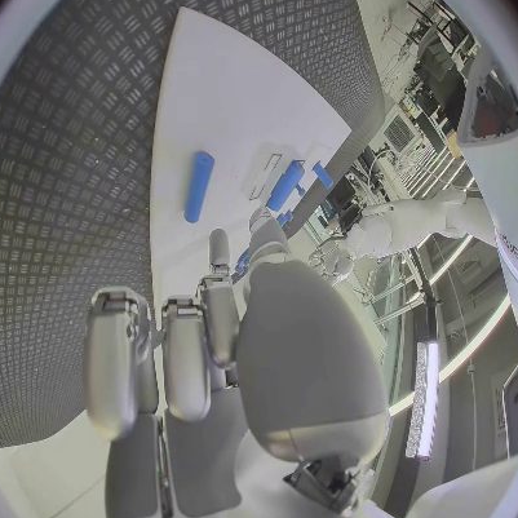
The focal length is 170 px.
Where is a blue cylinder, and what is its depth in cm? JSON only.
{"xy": [202, 163], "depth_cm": 10.6}
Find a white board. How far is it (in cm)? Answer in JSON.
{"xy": [224, 94], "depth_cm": 8.7}
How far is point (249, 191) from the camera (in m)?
0.207
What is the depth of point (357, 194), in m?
1.623
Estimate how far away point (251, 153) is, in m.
0.151
